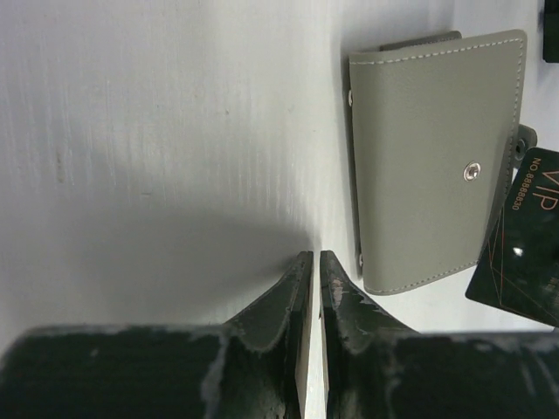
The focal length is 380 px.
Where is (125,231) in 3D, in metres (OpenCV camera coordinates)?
(-0.040, 0.006, 0.102)

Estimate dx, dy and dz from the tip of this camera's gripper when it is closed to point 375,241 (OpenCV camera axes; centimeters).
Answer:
(2.5, -0.6, 0.1)

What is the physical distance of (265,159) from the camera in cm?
12.4

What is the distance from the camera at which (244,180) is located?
0.12 m

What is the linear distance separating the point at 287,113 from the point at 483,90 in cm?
7.4

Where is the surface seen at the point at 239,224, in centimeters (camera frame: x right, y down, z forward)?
(-1.3, 0.5, 12.4)

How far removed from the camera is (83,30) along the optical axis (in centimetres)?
8.6

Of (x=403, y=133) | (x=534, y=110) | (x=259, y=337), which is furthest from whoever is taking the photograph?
(x=534, y=110)

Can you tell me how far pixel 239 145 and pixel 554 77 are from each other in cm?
28.0

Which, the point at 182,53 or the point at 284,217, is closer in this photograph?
the point at 182,53

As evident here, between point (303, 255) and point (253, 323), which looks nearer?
point (253, 323)

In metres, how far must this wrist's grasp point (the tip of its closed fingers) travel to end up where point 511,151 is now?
0.09

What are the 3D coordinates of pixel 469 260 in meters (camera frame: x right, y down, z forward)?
(0.088, 0.024, 0.166)

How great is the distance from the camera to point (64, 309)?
9.8 cm

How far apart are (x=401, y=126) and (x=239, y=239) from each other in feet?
0.22

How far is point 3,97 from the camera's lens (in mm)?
81

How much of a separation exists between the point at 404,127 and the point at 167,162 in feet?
0.26

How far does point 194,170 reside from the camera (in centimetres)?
11.0

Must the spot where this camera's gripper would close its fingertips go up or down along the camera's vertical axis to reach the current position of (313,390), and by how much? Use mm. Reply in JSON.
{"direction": "down", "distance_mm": 65}

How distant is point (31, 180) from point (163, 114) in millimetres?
33

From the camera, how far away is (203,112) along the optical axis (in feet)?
0.35

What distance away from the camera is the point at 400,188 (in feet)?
0.46

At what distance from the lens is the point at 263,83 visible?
11.6cm

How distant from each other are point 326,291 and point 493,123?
100 mm

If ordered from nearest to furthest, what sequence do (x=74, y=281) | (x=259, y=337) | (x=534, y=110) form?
(x=259, y=337) → (x=74, y=281) → (x=534, y=110)

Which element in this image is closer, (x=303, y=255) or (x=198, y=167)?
(x=198, y=167)

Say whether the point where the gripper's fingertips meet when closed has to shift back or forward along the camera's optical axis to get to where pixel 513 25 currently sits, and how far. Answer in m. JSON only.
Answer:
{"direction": "forward", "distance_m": 0.057}
